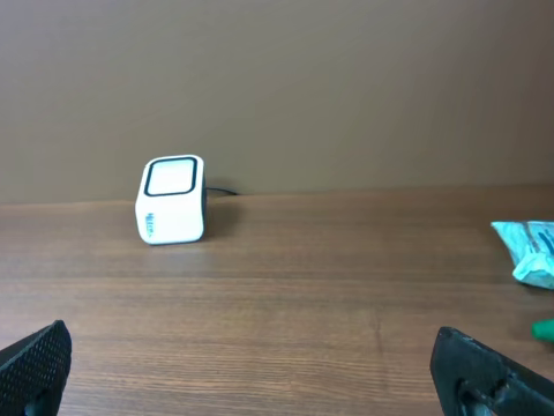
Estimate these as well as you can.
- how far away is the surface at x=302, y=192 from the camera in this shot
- 63 cm
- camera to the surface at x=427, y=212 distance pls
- 55 cm
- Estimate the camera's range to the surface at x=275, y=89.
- 57 cm
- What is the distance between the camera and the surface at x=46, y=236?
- 55 cm
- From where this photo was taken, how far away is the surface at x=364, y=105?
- 57 cm
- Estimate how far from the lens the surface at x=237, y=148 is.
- 61 cm
